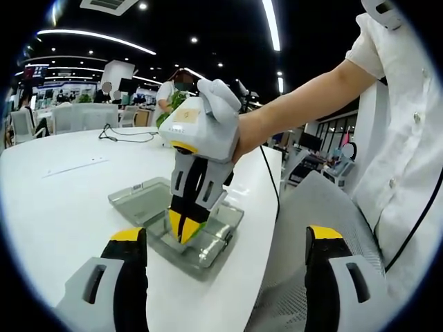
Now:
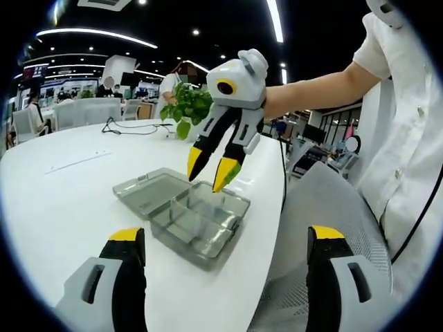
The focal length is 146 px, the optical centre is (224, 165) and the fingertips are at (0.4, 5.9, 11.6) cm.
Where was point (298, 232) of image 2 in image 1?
[293, 241]
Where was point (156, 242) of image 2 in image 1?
[151, 250]
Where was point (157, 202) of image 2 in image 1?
[152, 211]
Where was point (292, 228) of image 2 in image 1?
[287, 237]
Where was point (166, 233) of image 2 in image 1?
[160, 242]
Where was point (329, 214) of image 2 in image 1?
[324, 221]
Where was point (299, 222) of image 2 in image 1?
[294, 230]
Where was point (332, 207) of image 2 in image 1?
[327, 216]
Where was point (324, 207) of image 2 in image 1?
[319, 216]
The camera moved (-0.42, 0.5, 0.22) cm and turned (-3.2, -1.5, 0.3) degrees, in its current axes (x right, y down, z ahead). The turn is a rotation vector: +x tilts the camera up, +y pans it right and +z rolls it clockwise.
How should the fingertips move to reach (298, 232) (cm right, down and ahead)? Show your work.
Match in image 1: (293, 241)
Lens distortion: too large to triangulate
Estimated depth: about 25.4 cm
Right of the camera: about 15.5 cm
Down from the camera: about 14.2 cm
From the fingertips = (right, down, depth) - fingertips = (15.5, 14.2, 25.4) - (0.4, 5.9, 11.6) = (15.1, 8.3, 13.8) cm
Between the fingers? no
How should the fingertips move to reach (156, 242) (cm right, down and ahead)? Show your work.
Match in image 1: (151, 250)
Lens distortion: too large to triangulate
Estimated depth: about 18.8 cm
Right of the camera: about -10.7 cm
Down from the camera: about 12.1 cm
From the fingertips = (right, down, depth) - fingertips = (-10.7, 12.1, 18.8) - (0.4, 5.9, 11.6) = (-11.1, 6.2, 7.2) cm
Between the fingers? no
